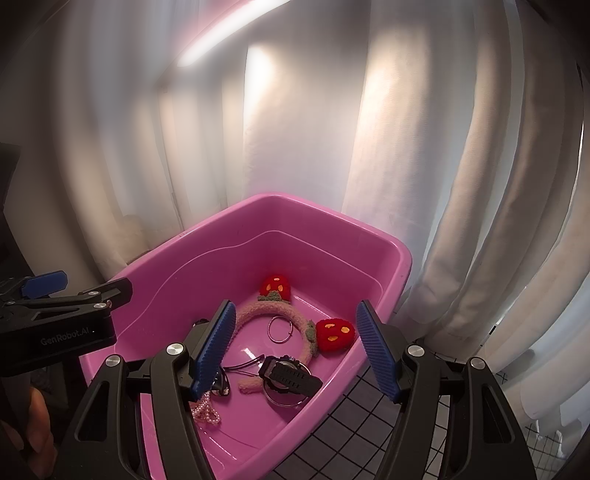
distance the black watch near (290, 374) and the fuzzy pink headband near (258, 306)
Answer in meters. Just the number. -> 0.174
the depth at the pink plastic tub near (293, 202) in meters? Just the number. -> 0.340
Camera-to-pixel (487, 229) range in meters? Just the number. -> 0.196
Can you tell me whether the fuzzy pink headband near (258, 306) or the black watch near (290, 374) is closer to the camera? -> black watch
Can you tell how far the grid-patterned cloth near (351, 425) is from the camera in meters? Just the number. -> 0.248
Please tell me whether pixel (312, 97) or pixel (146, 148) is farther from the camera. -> pixel (146, 148)
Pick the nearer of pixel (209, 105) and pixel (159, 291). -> pixel (159, 291)
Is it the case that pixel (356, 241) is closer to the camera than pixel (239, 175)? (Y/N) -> Y.
